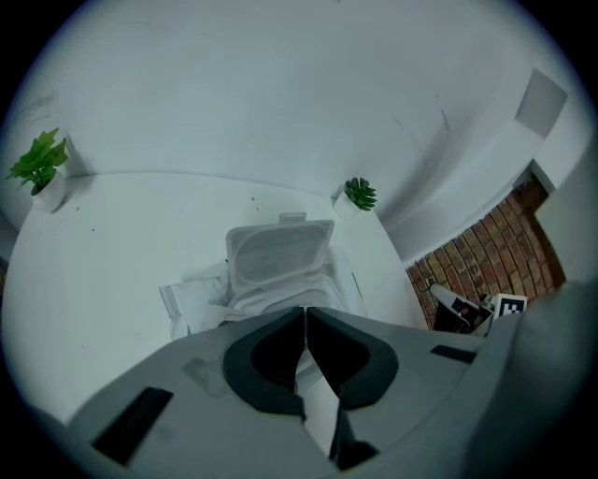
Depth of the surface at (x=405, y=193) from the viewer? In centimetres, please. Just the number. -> 36.9
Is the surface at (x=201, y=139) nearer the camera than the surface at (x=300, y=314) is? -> no
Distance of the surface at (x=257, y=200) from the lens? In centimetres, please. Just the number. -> 20.2
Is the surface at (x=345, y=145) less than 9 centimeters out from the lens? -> no
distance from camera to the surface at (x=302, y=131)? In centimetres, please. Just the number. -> 16.7
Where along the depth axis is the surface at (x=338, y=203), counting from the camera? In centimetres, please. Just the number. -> 27.2
